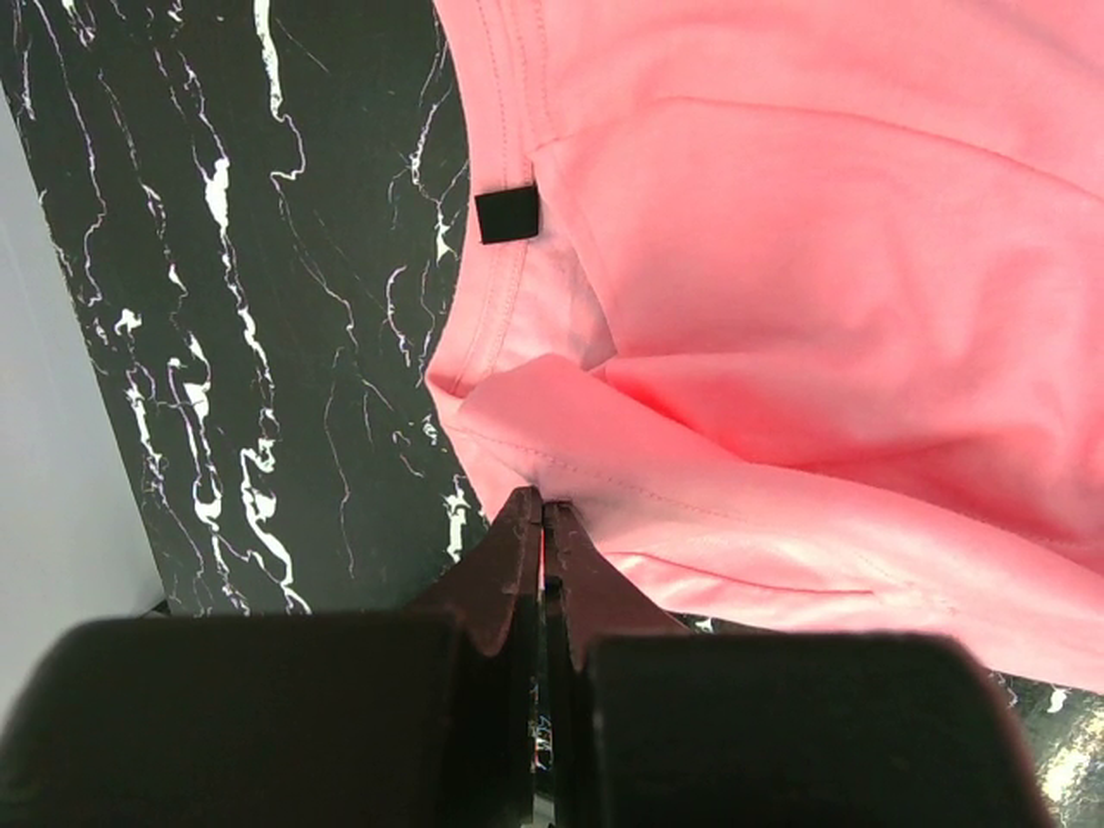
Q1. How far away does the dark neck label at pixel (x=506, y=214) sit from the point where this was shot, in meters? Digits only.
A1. 0.213

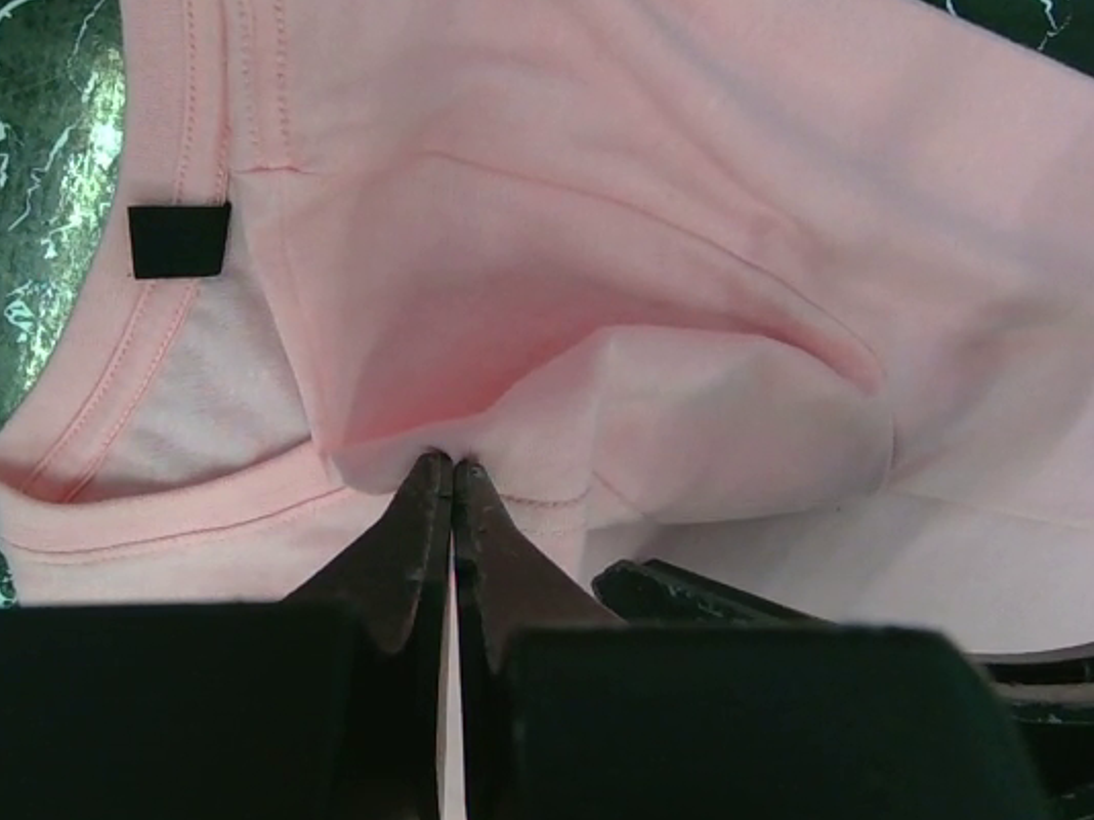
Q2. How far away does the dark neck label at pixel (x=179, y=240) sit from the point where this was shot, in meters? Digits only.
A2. 0.174

